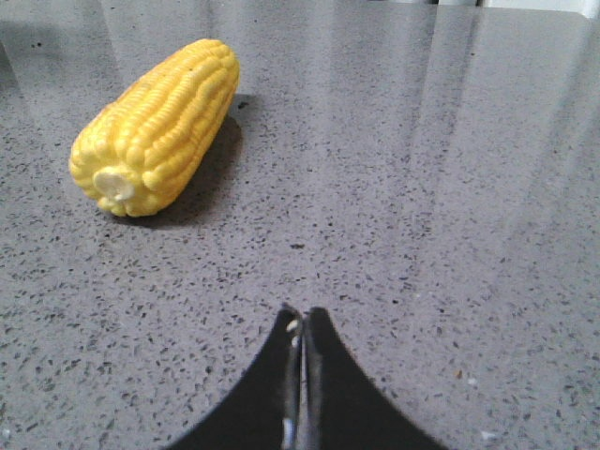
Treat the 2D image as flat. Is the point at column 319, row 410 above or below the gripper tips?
below

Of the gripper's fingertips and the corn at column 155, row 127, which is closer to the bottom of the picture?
the gripper's fingertips

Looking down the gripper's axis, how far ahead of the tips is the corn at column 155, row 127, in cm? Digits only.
10.2

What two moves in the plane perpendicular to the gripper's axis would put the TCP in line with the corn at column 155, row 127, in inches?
left 2.5; up 1.4

